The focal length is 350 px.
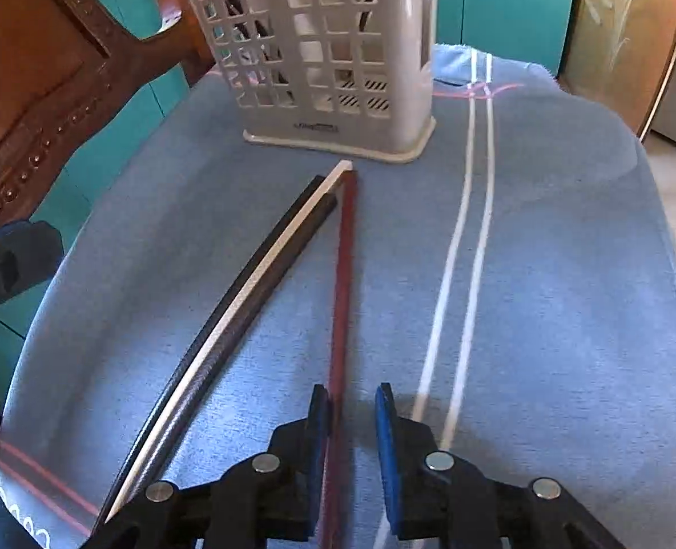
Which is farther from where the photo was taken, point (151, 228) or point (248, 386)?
point (151, 228)

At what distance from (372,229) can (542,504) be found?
14.1cm

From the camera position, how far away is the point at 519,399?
0.375 feet

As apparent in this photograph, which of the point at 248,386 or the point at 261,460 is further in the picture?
the point at 248,386

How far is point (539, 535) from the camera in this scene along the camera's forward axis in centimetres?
4.7

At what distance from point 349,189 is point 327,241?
3.7cm

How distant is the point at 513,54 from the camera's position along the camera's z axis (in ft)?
3.553

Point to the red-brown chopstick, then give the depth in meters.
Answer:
(344, 279), 0.157 meters

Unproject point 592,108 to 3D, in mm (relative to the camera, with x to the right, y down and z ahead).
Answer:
(175, -123, 180)

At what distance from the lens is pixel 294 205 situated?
0.612 ft

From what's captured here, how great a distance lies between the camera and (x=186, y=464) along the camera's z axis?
0.382ft

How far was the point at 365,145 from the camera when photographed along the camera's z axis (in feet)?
0.673

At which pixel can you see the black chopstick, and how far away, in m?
[267, 245], 0.172 m

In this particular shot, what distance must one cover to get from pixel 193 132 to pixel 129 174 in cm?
5.8

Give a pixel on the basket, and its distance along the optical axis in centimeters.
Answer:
(324, 51), 16.0 centimeters

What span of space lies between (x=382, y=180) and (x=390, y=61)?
0.068 metres

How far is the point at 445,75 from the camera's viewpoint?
0.830 feet

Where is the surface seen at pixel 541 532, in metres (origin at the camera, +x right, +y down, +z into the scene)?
(0.040, 0.050, 0.047)

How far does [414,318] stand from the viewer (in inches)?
5.58

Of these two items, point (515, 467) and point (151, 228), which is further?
point (151, 228)
